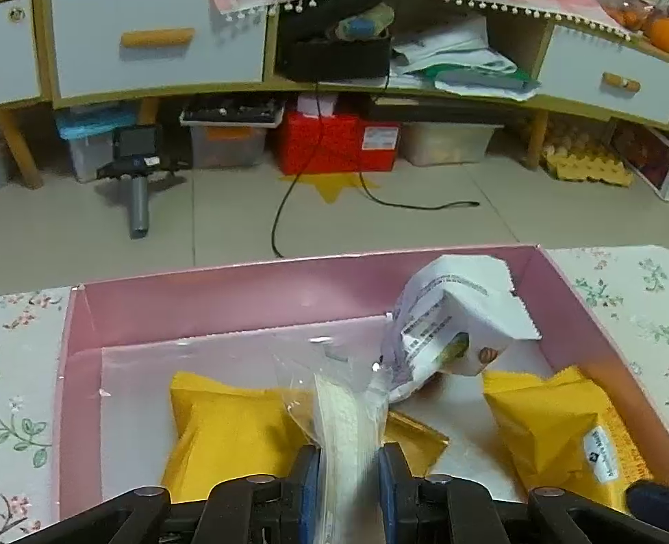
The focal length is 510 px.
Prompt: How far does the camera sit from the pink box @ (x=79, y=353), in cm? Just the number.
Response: 20.1

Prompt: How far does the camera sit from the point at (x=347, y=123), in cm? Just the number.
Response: 94.2

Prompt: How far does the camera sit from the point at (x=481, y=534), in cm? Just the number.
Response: 7.3

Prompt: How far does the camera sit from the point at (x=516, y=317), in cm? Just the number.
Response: 19.8

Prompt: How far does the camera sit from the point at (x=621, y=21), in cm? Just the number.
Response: 102.5

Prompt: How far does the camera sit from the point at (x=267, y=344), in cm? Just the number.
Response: 25.7

